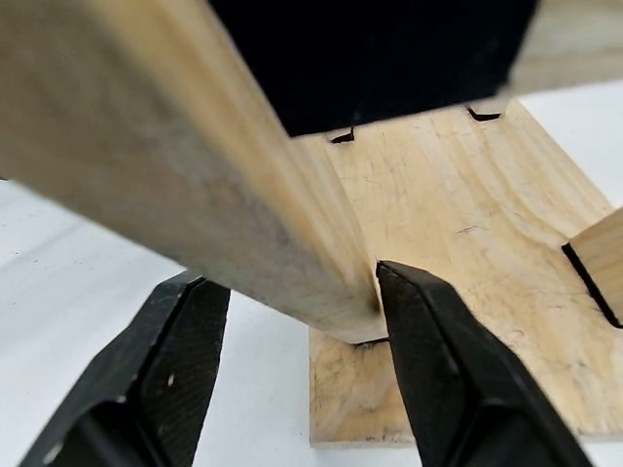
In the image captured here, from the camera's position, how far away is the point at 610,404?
9.9 centimetres

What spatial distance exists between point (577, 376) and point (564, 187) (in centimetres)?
10.8

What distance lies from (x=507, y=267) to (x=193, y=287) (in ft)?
0.44

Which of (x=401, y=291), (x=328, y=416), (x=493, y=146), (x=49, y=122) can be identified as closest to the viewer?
(x=49, y=122)

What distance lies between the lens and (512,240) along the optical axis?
143 mm

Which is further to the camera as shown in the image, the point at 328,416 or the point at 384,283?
the point at 328,416

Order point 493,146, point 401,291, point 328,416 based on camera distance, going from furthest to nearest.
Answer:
point 493,146
point 328,416
point 401,291

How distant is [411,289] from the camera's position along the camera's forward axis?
0.236ft

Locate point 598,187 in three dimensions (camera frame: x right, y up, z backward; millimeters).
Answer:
(167, 38, -168)

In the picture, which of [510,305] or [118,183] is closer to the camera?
[118,183]

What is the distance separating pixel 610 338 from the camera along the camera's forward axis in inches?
4.21

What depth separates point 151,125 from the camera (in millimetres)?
34

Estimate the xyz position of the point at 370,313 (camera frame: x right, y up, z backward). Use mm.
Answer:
(22, -21, -101)

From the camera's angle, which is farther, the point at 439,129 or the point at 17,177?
the point at 439,129

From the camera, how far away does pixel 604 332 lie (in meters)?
0.11

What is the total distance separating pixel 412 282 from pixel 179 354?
5.6 centimetres

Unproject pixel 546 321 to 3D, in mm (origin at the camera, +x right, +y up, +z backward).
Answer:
(94, -27, -116)

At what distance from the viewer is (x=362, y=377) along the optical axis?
119mm

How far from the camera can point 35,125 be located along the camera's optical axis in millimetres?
33

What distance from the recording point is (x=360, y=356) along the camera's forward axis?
12.3cm

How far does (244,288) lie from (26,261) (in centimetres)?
26.2

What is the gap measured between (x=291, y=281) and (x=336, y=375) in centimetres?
7.7
